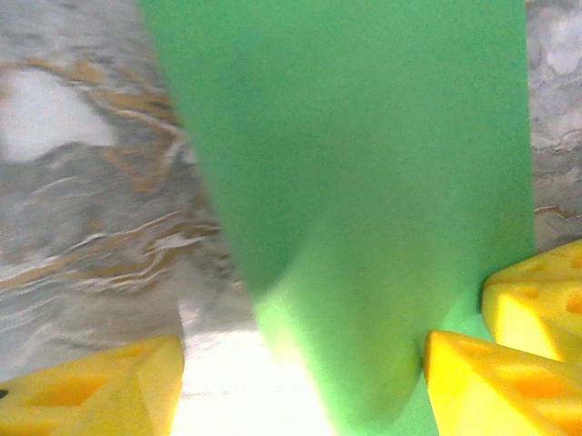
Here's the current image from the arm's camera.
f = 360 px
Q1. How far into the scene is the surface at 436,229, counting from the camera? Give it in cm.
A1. 10.0

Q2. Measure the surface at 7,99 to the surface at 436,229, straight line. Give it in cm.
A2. 10.6

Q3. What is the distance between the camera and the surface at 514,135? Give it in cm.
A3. 9.9

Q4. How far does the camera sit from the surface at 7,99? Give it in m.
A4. 0.071

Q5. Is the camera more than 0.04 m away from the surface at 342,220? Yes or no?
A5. Yes.

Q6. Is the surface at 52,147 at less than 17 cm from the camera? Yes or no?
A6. Yes.

